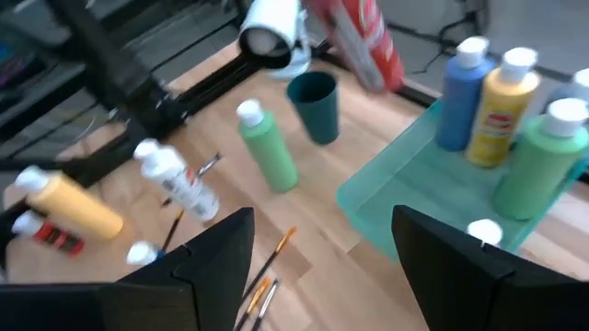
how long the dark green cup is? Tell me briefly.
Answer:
close to 5 inches
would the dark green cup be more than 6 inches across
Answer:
Nope
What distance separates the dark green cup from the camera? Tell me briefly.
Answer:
17 inches.
